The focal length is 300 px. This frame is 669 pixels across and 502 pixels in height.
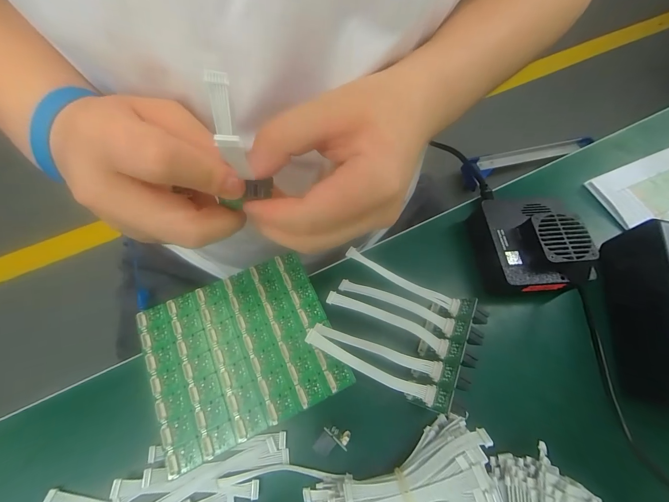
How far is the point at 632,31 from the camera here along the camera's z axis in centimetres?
173.2

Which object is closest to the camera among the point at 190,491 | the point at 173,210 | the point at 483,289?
the point at 173,210

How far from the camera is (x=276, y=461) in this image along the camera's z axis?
195 millimetres

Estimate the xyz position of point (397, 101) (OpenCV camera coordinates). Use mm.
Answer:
(35, -84, 165)

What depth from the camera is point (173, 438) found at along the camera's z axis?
18.6 cm

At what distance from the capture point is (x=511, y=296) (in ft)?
0.82

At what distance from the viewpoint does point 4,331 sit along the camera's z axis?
1.30 meters

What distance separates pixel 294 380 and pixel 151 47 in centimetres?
21.3

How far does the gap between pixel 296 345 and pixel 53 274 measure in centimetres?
199.9

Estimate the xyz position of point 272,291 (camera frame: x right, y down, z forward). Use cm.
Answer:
(-4.8, 3.1, 23.1)

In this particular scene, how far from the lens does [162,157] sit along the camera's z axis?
124 millimetres

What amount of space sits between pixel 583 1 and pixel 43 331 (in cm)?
207.2

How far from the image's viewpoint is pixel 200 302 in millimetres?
222

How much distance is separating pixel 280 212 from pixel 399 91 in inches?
3.85

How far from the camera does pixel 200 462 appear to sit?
18.1 cm

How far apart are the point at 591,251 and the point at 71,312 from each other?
2079 millimetres

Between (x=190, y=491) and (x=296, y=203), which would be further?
(x=190, y=491)

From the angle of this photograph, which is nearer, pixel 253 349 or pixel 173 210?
pixel 173 210

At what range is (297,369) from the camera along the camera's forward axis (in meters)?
0.21

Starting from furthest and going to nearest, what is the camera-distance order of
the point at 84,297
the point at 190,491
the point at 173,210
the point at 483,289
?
the point at 84,297
the point at 483,289
the point at 190,491
the point at 173,210

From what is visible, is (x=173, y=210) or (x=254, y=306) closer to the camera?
(x=173, y=210)

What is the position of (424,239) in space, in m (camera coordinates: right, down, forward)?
(0.087, -0.011, 0.286)

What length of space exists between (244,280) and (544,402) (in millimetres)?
243
